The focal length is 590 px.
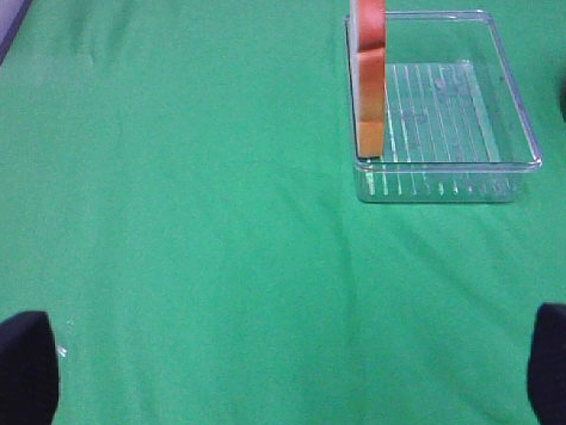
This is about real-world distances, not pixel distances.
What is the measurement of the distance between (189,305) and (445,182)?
210 mm

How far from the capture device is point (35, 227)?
452 millimetres

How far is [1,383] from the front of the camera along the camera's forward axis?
10.1cm

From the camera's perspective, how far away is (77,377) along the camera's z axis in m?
0.378

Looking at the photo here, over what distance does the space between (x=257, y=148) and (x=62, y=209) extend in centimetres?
16.2

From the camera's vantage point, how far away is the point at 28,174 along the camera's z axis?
1.591 ft

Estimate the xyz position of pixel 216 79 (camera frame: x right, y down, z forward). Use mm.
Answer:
(-63, -126, 557)

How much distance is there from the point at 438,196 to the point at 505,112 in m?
0.101

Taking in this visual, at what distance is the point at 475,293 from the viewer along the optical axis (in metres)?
0.408

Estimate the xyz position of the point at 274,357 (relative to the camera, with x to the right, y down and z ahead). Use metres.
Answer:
(-0.006, 0.093, 0.383)

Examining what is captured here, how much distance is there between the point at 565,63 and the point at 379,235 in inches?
11.12

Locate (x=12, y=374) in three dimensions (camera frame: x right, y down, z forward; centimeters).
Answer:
(-4.6, 2.8, 10.4)

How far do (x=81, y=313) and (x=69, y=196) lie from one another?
10.8 centimetres

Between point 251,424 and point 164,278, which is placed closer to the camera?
point 251,424

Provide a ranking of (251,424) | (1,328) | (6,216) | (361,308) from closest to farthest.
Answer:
1. (1,328)
2. (251,424)
3. (361,308)
4. (6,216)

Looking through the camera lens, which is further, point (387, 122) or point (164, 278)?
point (387, 122)

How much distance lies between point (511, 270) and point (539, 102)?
0.191 meters

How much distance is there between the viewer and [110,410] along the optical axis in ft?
1.198

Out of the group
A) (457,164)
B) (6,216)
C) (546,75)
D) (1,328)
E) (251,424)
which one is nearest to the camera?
(1,328)

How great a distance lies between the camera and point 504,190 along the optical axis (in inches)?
17.74

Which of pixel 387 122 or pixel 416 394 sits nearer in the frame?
pixel 416 394

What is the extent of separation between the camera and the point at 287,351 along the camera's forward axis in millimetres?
385

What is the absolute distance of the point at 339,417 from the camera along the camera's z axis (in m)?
0.358
